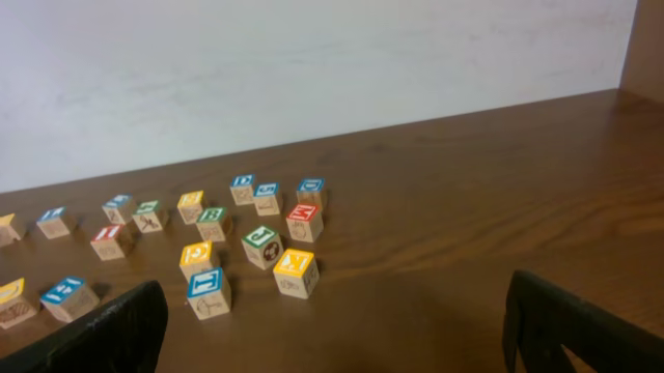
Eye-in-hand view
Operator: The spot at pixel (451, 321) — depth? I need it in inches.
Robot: 10.5 in
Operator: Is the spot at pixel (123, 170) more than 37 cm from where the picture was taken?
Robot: yes
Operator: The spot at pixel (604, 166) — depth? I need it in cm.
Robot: 41.3 cm
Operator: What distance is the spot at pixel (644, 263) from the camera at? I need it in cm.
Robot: 28.5 cm
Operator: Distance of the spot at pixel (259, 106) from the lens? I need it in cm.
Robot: 58.6 cm
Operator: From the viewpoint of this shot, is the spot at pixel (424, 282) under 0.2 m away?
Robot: no
